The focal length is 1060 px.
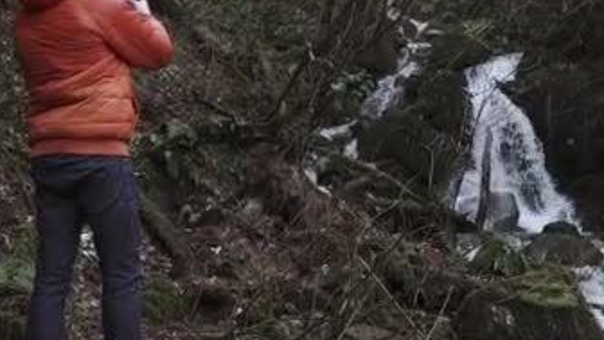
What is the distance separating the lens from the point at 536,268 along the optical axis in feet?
37.2

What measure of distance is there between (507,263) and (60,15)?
7484 mm

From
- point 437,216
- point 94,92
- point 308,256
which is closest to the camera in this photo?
point 94,92

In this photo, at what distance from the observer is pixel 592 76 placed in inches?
649

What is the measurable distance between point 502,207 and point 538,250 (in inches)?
76.8

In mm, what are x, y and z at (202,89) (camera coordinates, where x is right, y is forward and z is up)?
(-1061, 11345, 863)

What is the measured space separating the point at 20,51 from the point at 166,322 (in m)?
2.69

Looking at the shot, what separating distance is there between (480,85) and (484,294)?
26.7 ft

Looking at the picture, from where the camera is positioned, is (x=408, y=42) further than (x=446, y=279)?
Yes

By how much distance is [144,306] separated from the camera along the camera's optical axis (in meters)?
6.29

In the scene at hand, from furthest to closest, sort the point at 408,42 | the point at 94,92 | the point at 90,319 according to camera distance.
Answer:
the point at 408,42
the point at 90,319
the point at 94,92

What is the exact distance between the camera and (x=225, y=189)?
9.89 m

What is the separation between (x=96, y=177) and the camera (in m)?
3.88

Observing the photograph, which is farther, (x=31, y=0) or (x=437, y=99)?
(x=437, y=99)

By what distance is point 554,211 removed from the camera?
15253 mm

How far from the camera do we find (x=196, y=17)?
1304cm

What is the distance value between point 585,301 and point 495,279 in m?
1.46

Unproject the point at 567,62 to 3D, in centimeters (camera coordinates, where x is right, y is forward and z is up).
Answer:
(436, 1717, 177)

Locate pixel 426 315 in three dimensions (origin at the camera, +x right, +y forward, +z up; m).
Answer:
(1.00, 8.51, -1.16)

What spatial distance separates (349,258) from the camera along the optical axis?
6.98 meters

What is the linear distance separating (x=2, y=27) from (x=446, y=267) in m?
3.82

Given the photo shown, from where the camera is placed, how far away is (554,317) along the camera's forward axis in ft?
32.4

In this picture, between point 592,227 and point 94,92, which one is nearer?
point 94,92
